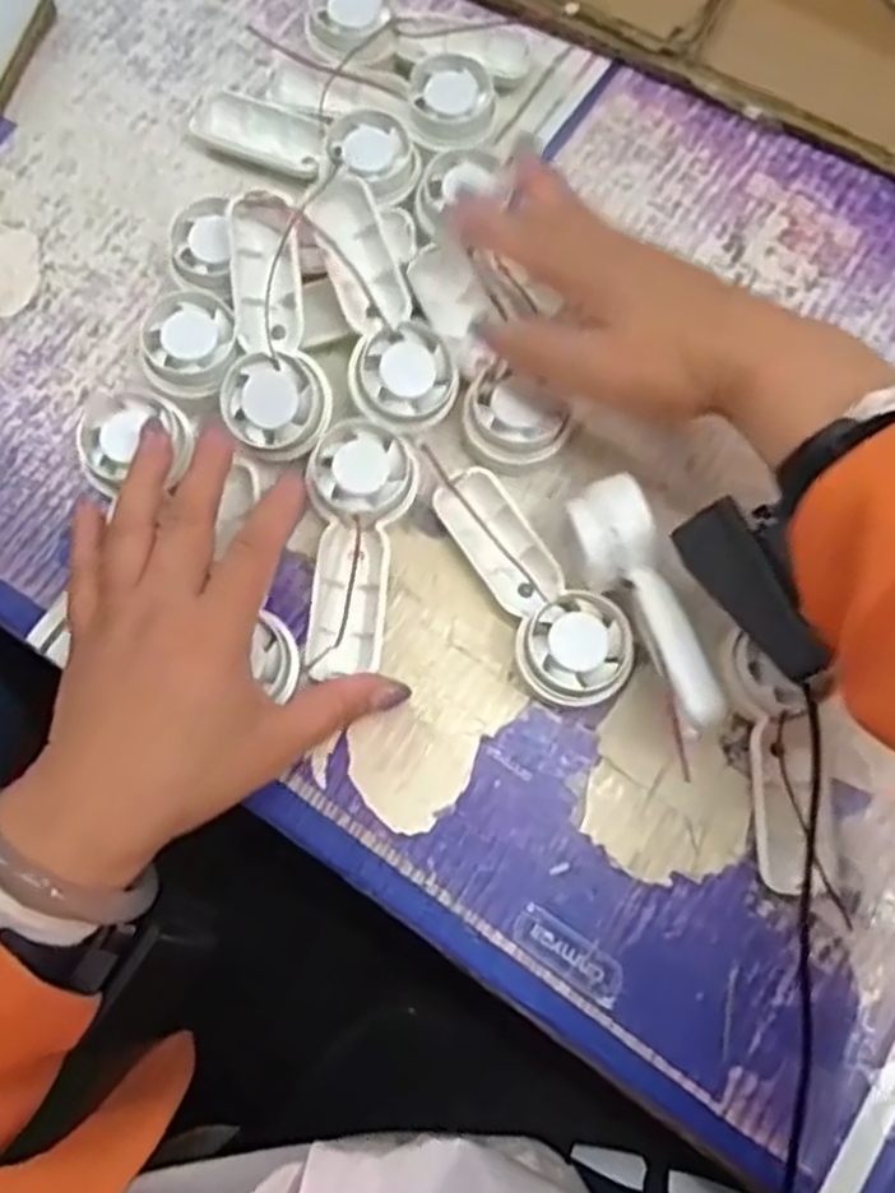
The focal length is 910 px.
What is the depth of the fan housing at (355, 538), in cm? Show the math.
Opposite edges: (362, 419), (357, 674)
Physical span ~ 10.8 cm
Span in the image = sqrt((362 - 357)**2 + (674 - 419)**2) = 255 px
Depth = focal length * physical span / span in the image = 910 * 10.8 / 255 = 38.5 cm
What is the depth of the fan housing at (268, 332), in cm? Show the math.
Opposite edges: (277, 194), (277, 463)
Physical span ~ 11.4 cm
Span in the image = 463 - 194 = 269 px
Depth = focal length * physical span / span in the image = 910 * 11.4 / 269 = 38.6 cm
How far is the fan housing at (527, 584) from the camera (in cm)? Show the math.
Opposite edges: (429, 449), (567, 709)
Physical span ~ 12.3 cm
Span in the image = sqrt((567 - 429)**2 + (709 - 449)**2) = 294 px
Depth = focal length * physical span / span in the image = 910 * 12.3 / 294 = 38.1 cm
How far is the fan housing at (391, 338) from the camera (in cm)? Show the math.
Opposite edges: (313, 188), (432, 427)
Physical span ~ 11.5 cm
Span in the image = sqrt((432 - 313)**2 + (427 - 188)**2) = 267 px
Depth = focal length * physical span / span in the image = 910 * 11.5 / 267 = 39.2 cm
